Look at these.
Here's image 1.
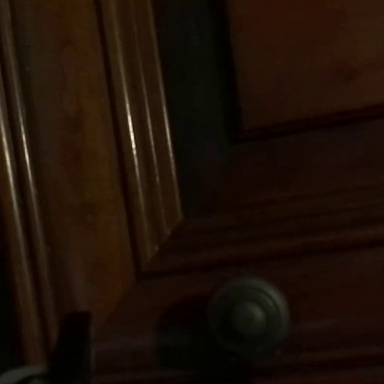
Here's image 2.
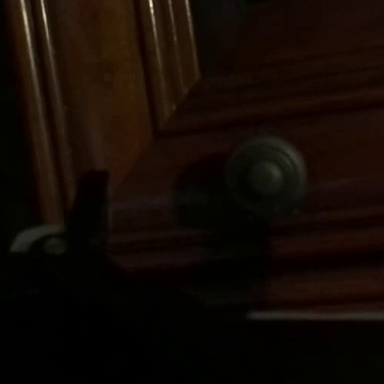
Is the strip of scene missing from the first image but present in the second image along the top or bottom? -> bottom
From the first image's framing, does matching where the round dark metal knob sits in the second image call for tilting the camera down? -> yes
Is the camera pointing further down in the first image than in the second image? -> no
